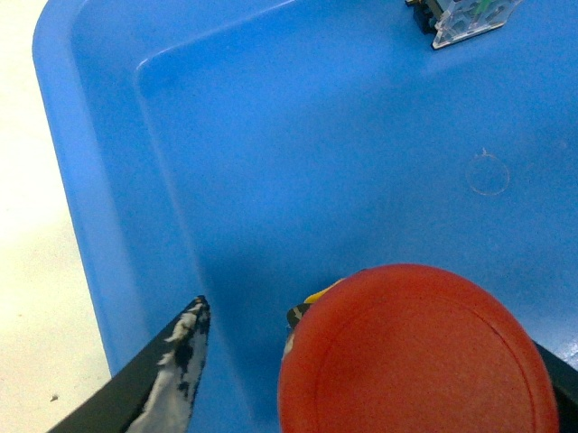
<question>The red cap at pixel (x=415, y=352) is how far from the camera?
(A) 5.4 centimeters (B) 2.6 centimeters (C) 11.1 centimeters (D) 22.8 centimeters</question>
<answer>(A) 5.4 centimeters</answer>
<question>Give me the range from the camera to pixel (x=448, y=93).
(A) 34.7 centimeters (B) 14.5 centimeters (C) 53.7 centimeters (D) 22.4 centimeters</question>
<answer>(B) 14.5 centimeters</answer>
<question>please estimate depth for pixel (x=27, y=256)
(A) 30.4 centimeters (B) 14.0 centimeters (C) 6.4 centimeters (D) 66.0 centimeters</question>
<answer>(B) 14.0 centimeters</answer>
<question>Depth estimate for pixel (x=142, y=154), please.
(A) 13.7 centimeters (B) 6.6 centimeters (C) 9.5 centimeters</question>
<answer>(A) 13.7 centimeters</answer>
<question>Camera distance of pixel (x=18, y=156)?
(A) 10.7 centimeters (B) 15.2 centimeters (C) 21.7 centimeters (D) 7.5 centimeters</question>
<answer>(B) 15.2 centimeters</answer>
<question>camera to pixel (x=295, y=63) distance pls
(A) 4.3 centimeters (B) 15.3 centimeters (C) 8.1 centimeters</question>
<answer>(B) 15.3 centimeters</answer>
